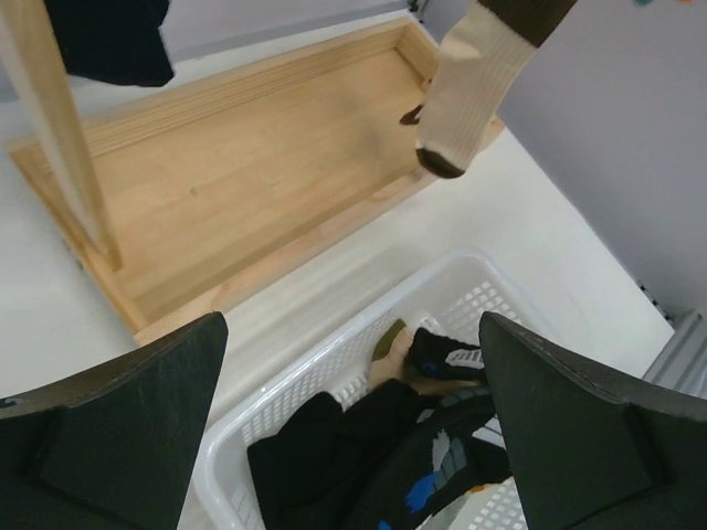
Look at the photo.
What is the distance between the camera and the surface at x=379, y=107? Use cm.
Answer:
Its depth is about 64.2 centimeters.
I'm wondering how far the surface at x=350, y=398 is from the surface at x=235, y=191. Use cm.
Answer:
Best guess: 27.0 centimeters.
depth check: the surface at x=413, y=134 beyond the surface at x=350, y=398?
Answer:
Yes
Which sits closer to the camera, the surface at x=595, y=95 or the surface at x=235, y=191, in this frame?
Answer:
Looks like the surface at x=235, y=191.
